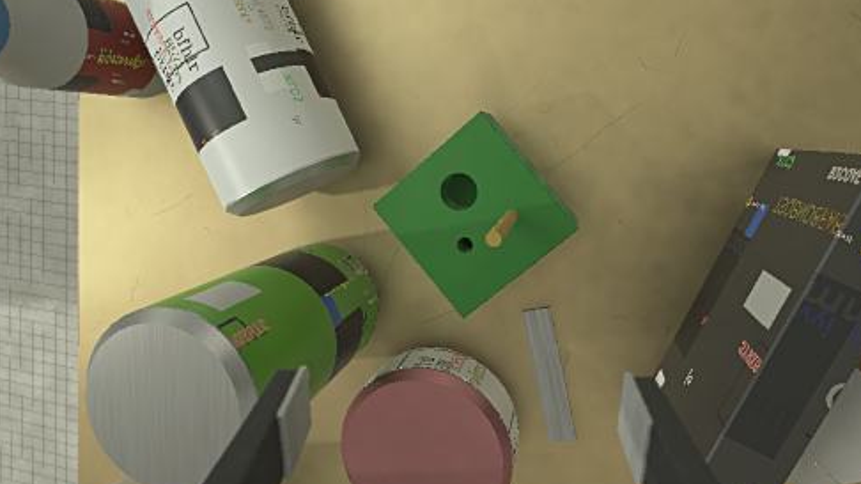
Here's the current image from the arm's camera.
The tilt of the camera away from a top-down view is 18 deg.
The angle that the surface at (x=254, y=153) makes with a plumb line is 81 deg.
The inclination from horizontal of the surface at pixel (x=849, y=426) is 43 deg.
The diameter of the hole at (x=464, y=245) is 7 mm.
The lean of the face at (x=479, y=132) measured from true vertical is 89 deg.
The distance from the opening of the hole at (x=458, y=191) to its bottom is 16 mm.
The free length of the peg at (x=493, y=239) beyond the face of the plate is 59 mm.
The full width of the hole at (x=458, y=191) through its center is 17 mm.
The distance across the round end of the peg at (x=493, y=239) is 5 mm.
